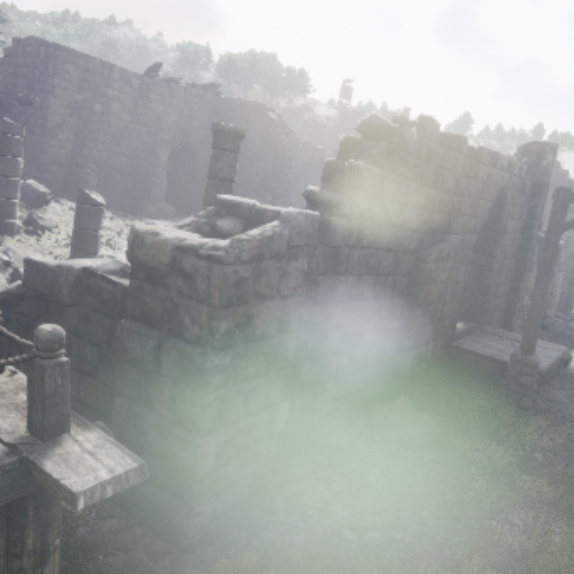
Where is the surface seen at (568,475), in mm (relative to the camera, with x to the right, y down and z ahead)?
(4461, 2985, 8094)

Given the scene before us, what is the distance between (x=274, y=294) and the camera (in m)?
6.00

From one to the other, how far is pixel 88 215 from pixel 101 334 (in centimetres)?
543

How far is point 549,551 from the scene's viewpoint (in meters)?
6.06

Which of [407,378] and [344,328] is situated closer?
[344,328]

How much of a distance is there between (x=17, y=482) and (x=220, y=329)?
207 cm

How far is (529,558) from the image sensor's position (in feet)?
19.8

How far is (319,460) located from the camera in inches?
313

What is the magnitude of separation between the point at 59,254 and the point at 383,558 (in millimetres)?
11211

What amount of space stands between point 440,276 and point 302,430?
4.39 meters

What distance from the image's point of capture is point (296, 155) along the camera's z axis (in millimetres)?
38196

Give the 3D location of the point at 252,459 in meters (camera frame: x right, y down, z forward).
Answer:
(-0.35, 1.96, 6.42)

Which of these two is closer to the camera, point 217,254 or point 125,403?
point 217,254

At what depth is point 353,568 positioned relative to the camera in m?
5.86

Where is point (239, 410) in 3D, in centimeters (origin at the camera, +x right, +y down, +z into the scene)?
(-47, 131, 598)

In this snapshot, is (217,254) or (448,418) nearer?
(217,254)

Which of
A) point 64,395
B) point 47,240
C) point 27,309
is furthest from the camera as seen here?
point 47,240

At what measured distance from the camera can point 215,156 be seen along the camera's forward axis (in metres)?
9.54

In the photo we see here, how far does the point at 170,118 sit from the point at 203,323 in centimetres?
2601

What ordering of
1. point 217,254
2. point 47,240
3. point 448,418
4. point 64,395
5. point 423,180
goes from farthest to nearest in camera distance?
point 47,240
point 448,418
point 423,180
point 217,254
point 64,395

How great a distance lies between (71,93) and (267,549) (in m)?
23.3

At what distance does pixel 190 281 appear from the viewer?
5.61 m

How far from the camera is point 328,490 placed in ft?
23.9
